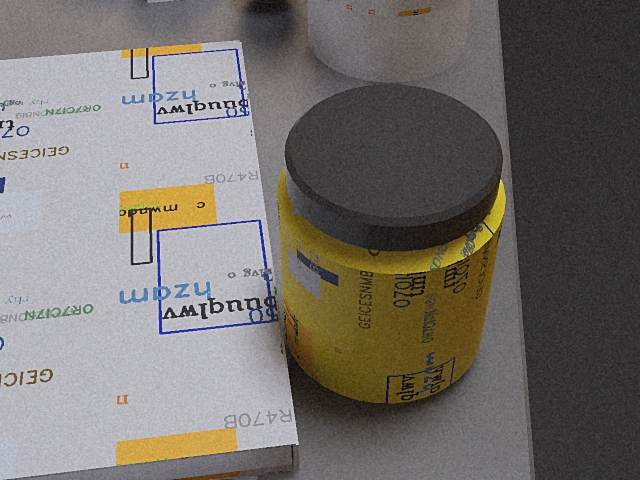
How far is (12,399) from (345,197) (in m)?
0.144

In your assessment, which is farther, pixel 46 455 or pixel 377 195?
pixel 46 455

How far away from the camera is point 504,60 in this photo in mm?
1732

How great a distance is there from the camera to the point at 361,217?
294 millimetres

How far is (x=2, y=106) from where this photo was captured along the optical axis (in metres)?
0.463

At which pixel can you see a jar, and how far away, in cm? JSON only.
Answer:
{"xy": [388, 240], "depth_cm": 29.7}

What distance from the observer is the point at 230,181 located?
0.424 metres

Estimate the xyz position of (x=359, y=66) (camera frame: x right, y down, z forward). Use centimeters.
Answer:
(2.1, -9.1, 50.1)

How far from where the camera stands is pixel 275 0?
0.549m

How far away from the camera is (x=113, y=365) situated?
0.353 metres

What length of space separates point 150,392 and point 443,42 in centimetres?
25.3

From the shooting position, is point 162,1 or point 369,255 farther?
point 162,1

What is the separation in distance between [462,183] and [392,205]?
0.082 feet

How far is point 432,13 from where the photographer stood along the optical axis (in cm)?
47.9

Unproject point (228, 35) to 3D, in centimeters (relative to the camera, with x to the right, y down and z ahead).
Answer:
(-5.1, -11.5, 53.6)

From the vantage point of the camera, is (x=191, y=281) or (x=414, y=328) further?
(x=191, y=281)

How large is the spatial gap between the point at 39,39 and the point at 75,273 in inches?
8.01

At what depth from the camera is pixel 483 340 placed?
0.382 meters
